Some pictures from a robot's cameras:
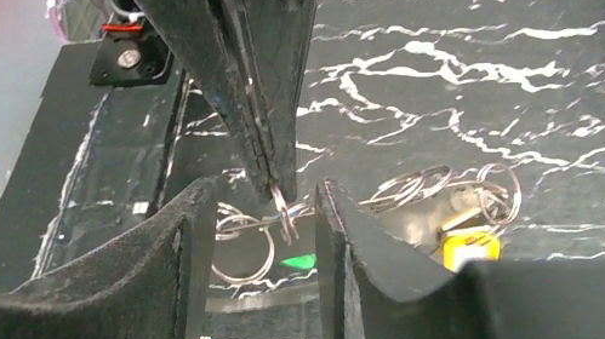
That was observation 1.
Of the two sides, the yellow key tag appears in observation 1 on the right.
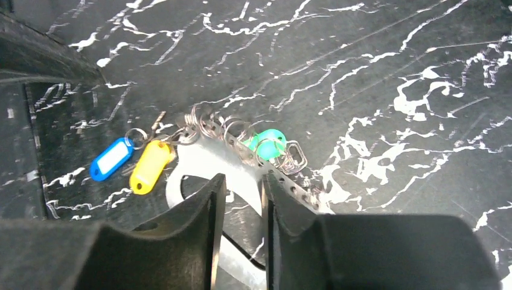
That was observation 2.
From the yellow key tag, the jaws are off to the right as seen in the photo.
